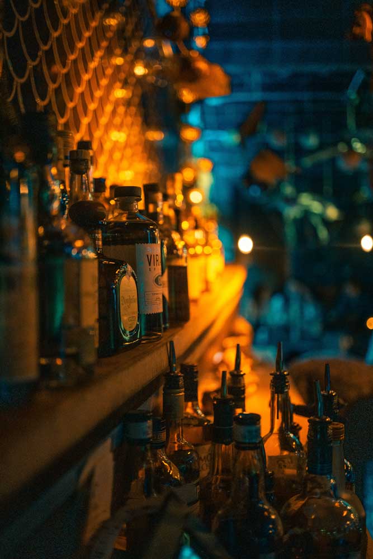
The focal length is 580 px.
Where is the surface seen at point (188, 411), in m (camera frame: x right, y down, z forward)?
(0.00, 0.26, 1.13)

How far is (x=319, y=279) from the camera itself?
615 centimetres

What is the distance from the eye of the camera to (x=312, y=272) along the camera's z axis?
20.3 ft

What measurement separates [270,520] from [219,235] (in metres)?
5.76

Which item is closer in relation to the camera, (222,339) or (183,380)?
(183,380)

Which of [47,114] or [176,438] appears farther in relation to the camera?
[176,438]

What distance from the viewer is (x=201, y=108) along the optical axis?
4965 millimetres

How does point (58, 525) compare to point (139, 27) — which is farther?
point (139, 27)

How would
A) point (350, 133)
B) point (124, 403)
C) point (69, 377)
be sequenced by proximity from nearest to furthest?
point (69, 377)
point (124, 403)
point (350, 133)

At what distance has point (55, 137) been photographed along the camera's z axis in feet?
2.03

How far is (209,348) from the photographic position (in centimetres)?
219

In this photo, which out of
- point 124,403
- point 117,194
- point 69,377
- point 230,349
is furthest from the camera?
point 230,349

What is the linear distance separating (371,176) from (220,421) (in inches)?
123

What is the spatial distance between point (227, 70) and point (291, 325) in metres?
2.60

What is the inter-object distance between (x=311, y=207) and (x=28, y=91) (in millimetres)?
5275

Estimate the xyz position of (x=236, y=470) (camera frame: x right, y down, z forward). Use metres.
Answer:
(0.07, 0.25, 0.77)

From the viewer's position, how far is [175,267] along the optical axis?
4.32 feet

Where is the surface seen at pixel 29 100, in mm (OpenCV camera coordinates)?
(-331, -379, 1227)

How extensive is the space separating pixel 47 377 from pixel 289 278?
5870mm

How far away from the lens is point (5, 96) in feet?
3.22

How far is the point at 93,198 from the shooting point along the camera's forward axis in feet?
3.61

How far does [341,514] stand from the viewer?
814 mm

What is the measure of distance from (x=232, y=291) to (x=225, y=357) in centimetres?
38
